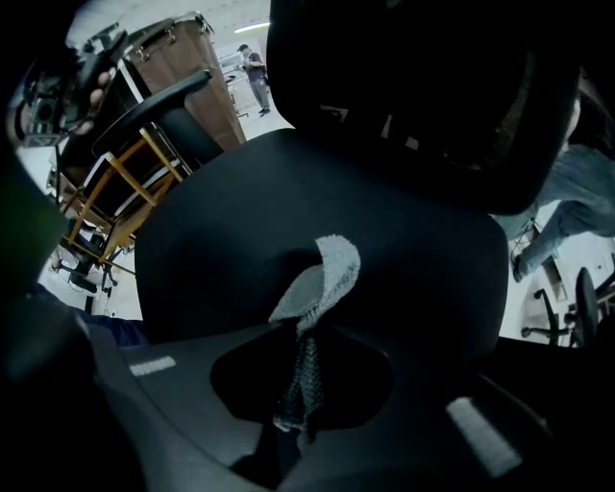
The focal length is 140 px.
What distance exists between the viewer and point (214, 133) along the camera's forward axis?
0.534m

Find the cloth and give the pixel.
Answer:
(321, 280)

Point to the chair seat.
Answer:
(211, 231)

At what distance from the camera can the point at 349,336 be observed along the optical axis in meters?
0.076
